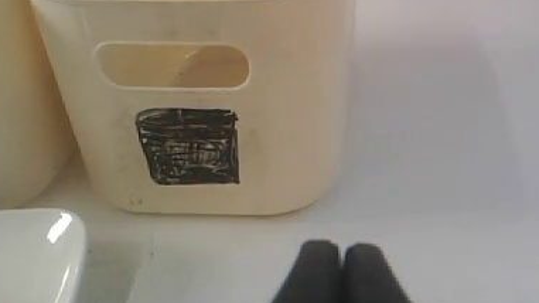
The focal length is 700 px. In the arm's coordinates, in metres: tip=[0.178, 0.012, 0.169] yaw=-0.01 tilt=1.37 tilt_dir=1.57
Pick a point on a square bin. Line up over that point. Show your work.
Square bin: pixel (287, 74)
Where the gripper would land: below the image
Error right in the image ~ -0.027 m
Error up in the image ~ 0.200 m
Image right, in the arm's axes = (cos(yaw), sin(yaw)) = (cos(-0.01), sin(-0.01)) = (1.000, -0.010)
Image up, in the arm's axes = (-sin(yaw), cos(yaw)) = (0.010, 1.000)
Move = error right * image right + error up * image up = -0.027 * (1.000, -0.010) + 0.200 * (0.010, 1.000) = (-0.025, 0.200) m
Goal = tip + move = (0.178, 0.012) + (-0.025, 0.200) = (0.153, 0.212) m
Distance to move = sqrt((-0.025)**2 + 0.200**2) = 0.202 m
Lined up already (within 0.02 m)? 0.202 >= 0.02, so no
